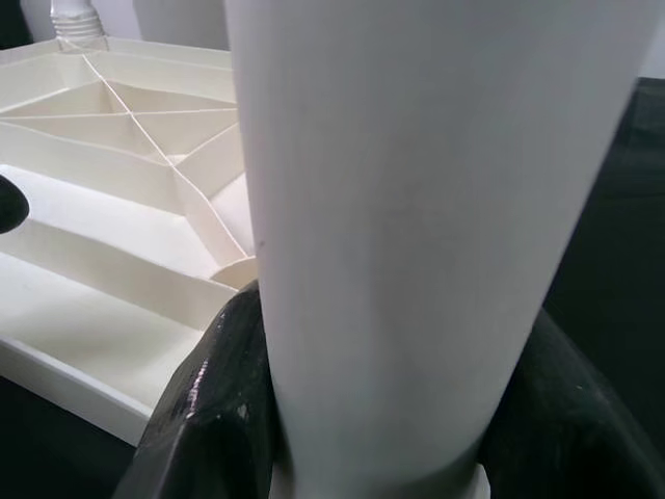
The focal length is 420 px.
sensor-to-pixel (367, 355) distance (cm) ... 5
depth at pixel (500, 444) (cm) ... 6
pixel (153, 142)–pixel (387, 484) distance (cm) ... 25
